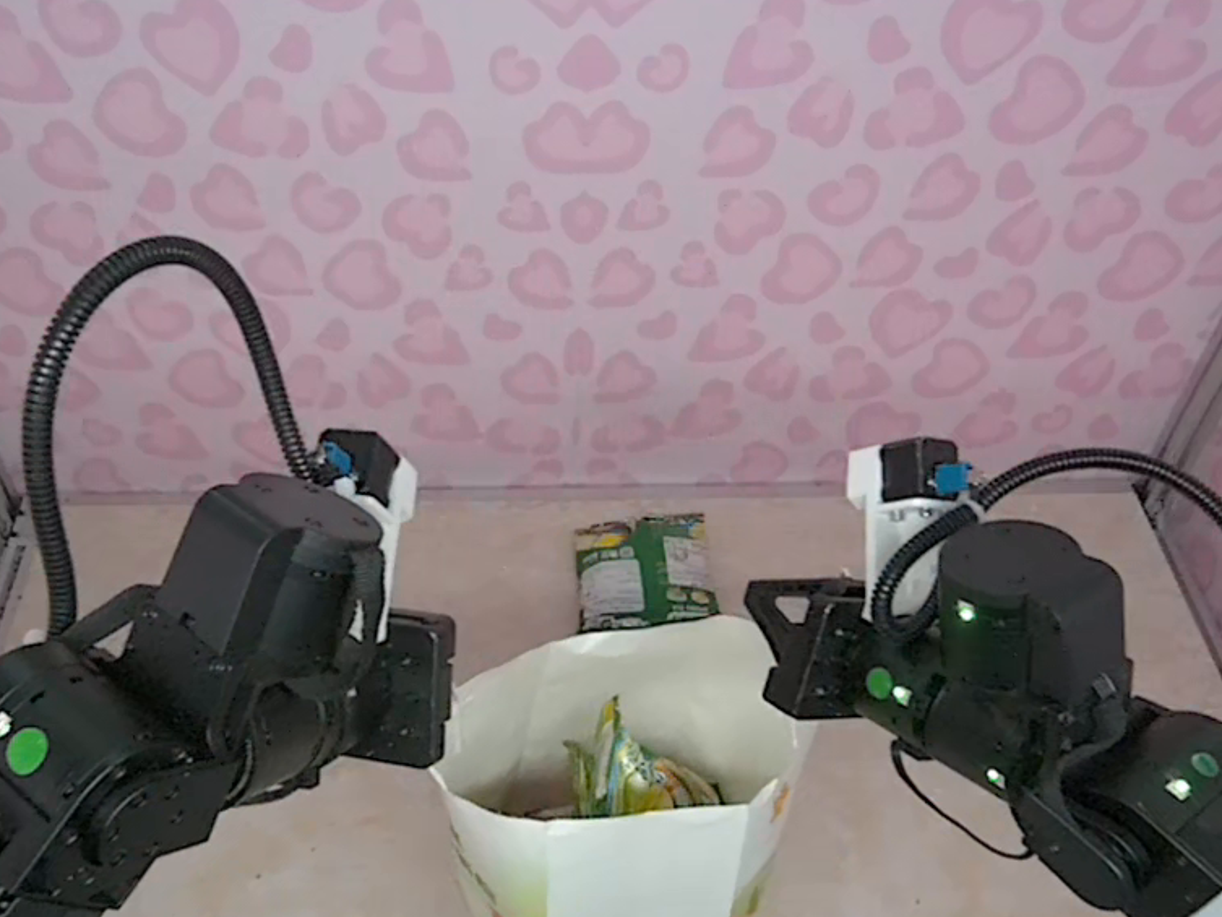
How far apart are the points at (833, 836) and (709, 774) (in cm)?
21.4
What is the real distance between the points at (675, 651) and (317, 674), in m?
0.35
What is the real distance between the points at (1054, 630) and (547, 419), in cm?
76.5
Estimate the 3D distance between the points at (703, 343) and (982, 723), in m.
0.66
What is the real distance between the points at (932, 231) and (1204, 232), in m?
0.24
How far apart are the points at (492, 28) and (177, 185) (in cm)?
29.0
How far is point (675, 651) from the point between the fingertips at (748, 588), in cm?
7.8
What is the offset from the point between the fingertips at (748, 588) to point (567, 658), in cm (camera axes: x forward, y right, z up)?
4.3, -10.3, -4.2
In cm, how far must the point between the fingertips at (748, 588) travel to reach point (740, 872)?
16.0
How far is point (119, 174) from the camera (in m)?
1.00
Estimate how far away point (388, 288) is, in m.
1.08
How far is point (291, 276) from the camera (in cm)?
107.0
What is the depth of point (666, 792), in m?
0.77
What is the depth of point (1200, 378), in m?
1.16
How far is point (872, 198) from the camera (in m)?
1.03
